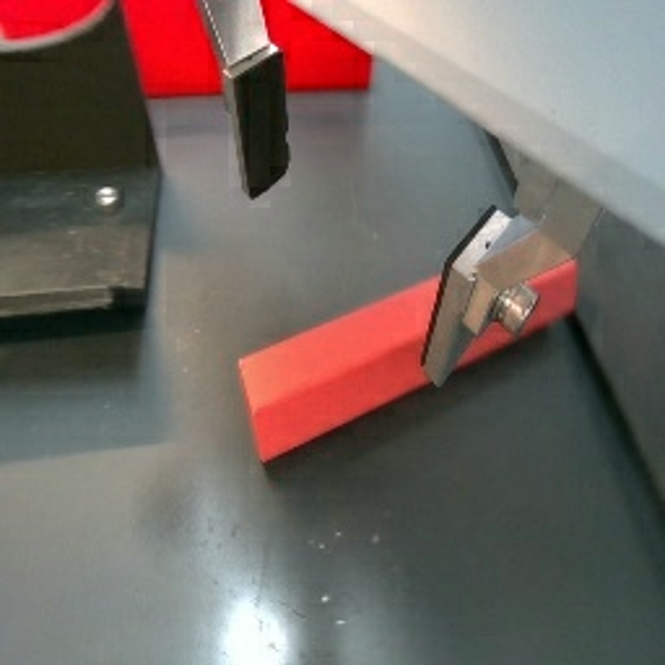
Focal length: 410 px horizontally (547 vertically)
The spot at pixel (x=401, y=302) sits 16.3 centimetres from the camera.
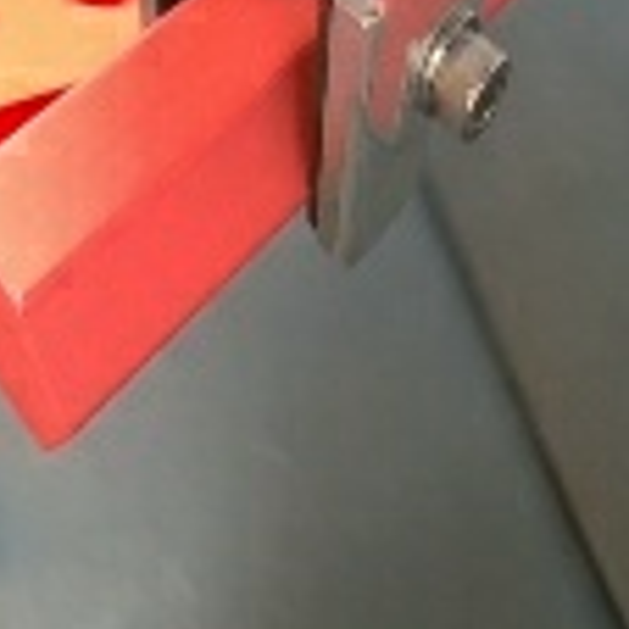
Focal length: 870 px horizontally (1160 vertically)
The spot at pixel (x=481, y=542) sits 30.3 centimetres from the camera.
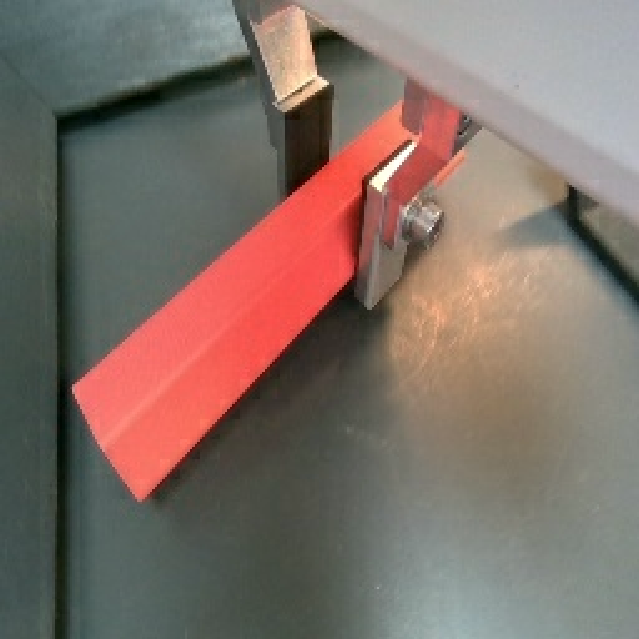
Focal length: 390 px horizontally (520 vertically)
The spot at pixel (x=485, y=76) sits 6.5 centimetres from the camera.
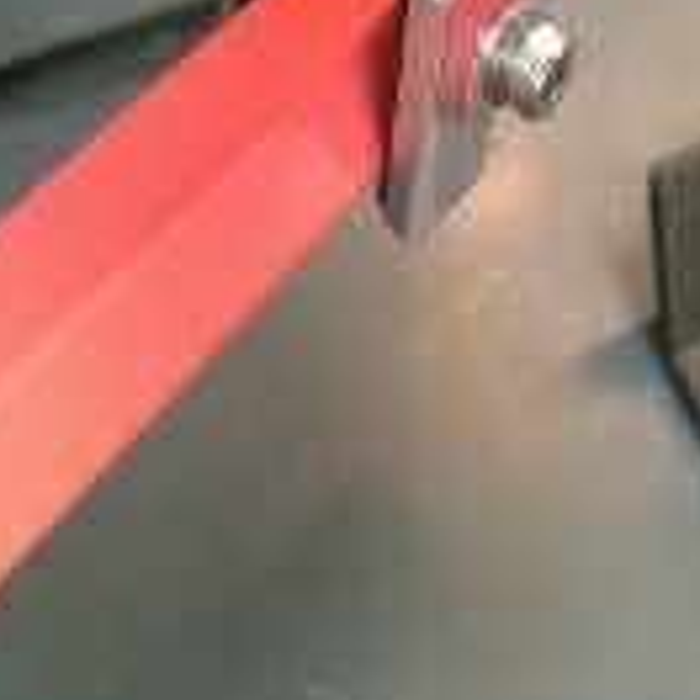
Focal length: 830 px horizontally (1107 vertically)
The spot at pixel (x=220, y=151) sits 12.1 centimetres from the camera.
